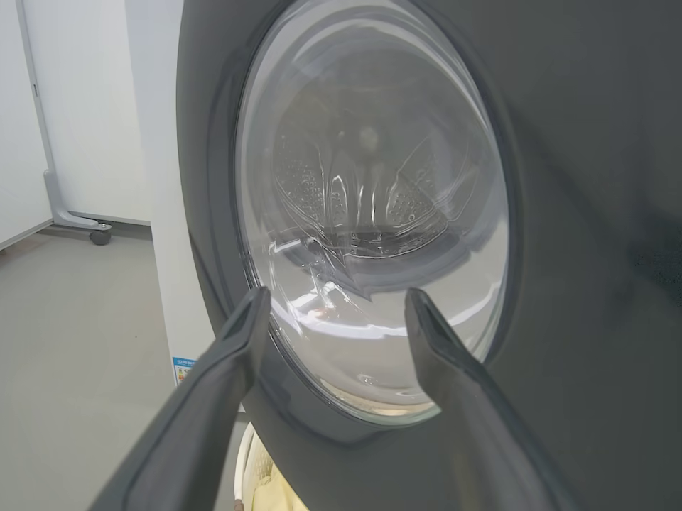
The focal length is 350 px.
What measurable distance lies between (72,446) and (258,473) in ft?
1.06

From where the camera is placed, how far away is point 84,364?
66.9cm

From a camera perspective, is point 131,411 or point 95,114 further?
point 95,114

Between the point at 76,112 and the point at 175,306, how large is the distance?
2.579 feet

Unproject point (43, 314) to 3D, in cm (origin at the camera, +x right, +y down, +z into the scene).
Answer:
(-67.7, 13.6, 77.3)

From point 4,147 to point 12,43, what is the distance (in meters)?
0.26

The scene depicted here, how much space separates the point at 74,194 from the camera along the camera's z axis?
102.7 centimetres

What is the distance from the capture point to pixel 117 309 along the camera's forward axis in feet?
2.69

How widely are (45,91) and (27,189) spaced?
27.0cm

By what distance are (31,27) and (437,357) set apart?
4.064ft

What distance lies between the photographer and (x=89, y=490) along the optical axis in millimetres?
479

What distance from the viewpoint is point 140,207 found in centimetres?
104.0

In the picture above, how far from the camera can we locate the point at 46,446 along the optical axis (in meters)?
0.52

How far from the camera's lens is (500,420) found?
65 mm

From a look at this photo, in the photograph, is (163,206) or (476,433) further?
(163,206)

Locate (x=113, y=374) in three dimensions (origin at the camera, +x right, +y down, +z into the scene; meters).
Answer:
(-0.435, 0.228, 0.659)

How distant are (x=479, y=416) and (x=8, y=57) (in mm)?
1231

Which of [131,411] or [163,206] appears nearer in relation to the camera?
[163,206]

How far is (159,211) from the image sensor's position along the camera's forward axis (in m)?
0.43

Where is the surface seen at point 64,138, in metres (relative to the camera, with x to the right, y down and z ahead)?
(-0.778, -0.331, 0.944)

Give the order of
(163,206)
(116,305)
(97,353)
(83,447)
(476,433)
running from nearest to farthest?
(476,433) → (163,206) → (83,447) → (97,353) → (116,305)

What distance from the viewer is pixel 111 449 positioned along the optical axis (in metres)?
0.53

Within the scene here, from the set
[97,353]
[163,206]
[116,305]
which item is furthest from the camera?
[116,305]
